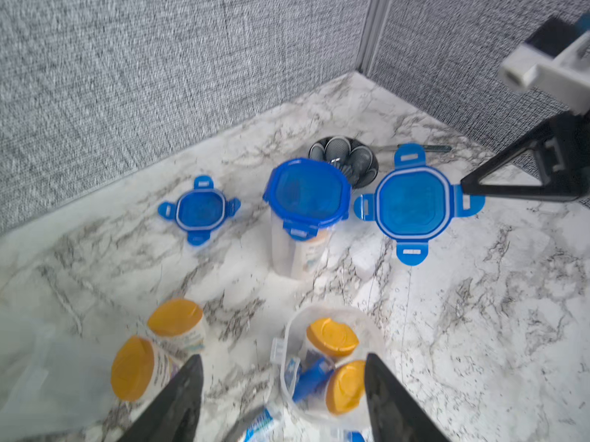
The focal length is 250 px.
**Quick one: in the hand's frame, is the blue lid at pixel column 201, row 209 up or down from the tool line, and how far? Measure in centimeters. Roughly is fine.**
7 centimeters down

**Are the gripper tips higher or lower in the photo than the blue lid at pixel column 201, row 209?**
lower

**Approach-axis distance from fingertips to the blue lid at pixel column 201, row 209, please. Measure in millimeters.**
about 294 millimeters

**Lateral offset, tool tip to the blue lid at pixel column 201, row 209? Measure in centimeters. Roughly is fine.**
12 centimeters to the left

